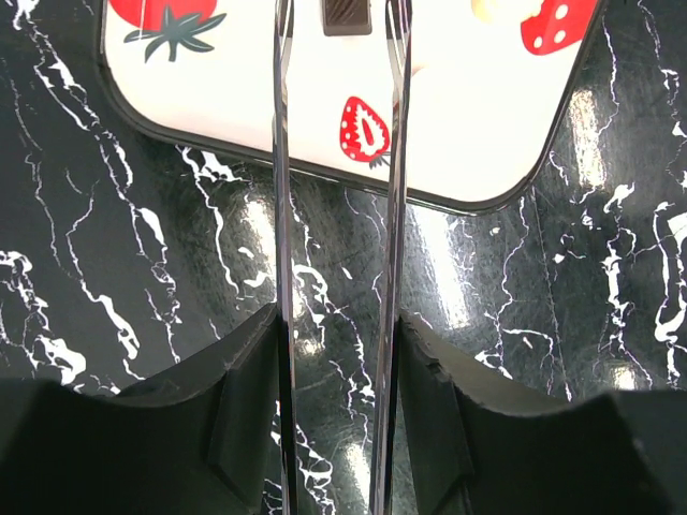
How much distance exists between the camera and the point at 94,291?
0.292 meters

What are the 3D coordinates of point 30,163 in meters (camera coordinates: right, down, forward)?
(-0.202, -0.063, 0.266)

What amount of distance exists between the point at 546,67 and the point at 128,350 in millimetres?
334

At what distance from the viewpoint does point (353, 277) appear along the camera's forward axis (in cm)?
28.7

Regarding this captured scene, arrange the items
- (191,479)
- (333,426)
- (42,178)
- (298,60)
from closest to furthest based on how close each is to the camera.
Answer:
(191,479) < (298,60) < (42,178) < (333,426)

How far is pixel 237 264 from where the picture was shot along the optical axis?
285 millimetres

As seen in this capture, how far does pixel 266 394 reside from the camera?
0.378 ft

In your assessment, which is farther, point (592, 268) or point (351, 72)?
point (592, 268)

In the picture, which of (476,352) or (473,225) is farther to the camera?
(476,352)

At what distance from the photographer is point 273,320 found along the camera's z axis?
0.408 ft

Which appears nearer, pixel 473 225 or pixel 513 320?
pixel 473 225

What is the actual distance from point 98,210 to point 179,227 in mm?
55

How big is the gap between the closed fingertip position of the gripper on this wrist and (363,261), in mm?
136

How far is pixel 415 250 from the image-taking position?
281 mm

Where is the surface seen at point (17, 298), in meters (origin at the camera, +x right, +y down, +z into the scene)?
(-0.233, 0.027, 0.295)

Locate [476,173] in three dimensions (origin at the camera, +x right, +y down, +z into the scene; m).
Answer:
(0.080, -0.054, 0.254)

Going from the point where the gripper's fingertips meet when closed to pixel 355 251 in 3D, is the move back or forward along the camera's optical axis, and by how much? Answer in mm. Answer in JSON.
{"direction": "forward", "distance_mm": 132}

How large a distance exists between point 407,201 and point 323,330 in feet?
0.360

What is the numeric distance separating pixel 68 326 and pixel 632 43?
41.2 cm

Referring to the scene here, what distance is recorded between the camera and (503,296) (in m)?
0.290

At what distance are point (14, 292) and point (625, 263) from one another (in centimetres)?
42.6

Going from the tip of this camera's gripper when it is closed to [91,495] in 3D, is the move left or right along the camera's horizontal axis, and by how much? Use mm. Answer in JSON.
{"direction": "left", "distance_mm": 24}

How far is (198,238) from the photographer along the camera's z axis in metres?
0.280

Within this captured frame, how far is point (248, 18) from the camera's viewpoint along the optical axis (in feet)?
0.771

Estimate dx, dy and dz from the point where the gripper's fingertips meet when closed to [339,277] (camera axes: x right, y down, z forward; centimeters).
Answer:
(-0.2, -0.8, 13.8)

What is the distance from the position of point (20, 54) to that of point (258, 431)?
27.7 cm

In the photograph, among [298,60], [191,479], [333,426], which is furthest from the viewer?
[333,426]
